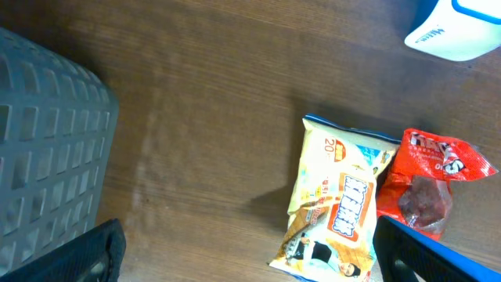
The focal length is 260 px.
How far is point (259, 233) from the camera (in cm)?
36.3
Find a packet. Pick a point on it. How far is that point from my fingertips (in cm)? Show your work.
Where the fingertips would meet: at (248, 231), depth ≈ 9.5 cm
Packet: at (326, 251), depth ≈ 31.3 cm
Ahead = object depth - fingertip depth = 31.3 - 9.5 = 21.8 cm
Right of the fingertips ≈ 9.3 cm
Down from the fingertips ≈ 10.3 cm
Distance = sqrt(ahead^2 + right^2 + down^2) = sqrt(21.8^2 + 9.3^2 + 10.3^2) = 25.8 cm
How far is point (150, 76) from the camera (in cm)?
34.9
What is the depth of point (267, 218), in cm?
36.1
